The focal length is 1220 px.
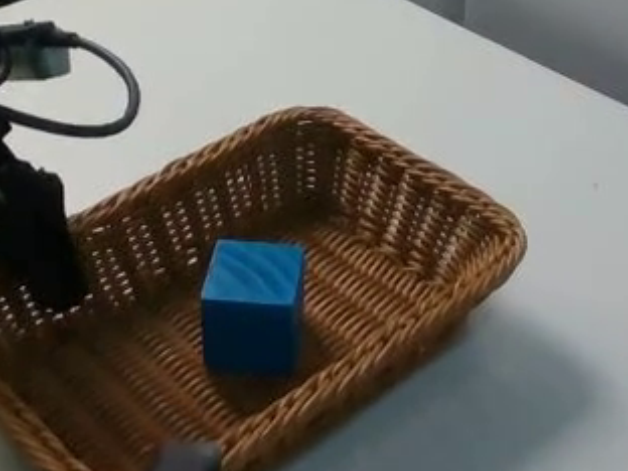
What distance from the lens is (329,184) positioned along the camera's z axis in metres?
0.781

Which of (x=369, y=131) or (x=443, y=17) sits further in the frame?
(x=443, y=17)

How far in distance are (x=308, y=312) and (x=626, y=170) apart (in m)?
0.271

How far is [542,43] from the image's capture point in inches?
40.19

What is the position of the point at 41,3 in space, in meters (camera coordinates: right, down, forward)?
(-0.232, -0.198, 1.032)

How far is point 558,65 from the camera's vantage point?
1019 millimetres

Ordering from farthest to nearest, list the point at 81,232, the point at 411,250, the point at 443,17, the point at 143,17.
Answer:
the point at 443,17, the point at 143,17, the point at 411,250, the point at 81,232

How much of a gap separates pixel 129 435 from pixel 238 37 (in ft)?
1.446

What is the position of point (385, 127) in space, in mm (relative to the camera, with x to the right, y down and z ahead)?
(52, -78, 886)

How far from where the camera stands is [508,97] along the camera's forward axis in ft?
3.018

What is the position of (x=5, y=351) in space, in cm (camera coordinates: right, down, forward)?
(-16.9, 6.3, 66.7)

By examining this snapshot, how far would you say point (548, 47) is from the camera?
1019 millimetres

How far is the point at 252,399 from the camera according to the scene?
0.660m

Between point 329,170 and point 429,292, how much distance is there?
0.109 m

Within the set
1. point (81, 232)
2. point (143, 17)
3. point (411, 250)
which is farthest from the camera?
point (143, 17)

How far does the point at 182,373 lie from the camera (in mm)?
675

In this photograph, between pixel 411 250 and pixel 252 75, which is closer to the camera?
pixel 411 250

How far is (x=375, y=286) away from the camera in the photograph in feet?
2.400

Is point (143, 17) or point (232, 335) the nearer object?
point (232, 335)

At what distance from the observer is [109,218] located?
0.694m

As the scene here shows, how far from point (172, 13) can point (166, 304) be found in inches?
14.99

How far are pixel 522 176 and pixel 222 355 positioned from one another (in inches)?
11.14

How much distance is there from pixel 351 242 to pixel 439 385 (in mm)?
123
